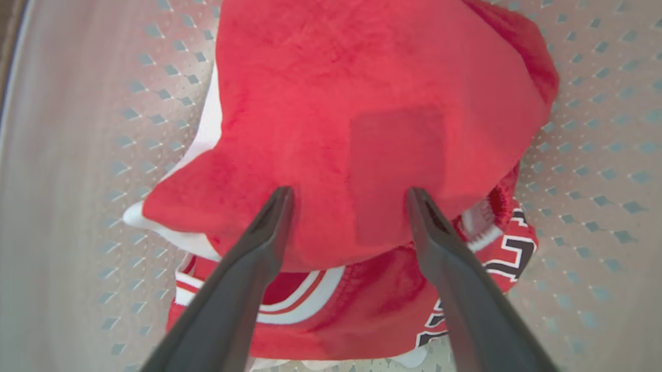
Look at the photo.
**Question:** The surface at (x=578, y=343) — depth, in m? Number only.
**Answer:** 0.12

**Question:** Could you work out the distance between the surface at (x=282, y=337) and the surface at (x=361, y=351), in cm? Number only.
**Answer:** 5

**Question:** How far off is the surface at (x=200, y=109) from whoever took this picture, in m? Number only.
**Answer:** 0.16

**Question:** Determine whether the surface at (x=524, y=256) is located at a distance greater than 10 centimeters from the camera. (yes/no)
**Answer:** Yes.

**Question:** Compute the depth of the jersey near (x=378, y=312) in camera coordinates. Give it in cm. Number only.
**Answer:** 16

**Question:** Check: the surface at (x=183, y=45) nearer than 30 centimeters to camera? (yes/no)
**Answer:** Yes.

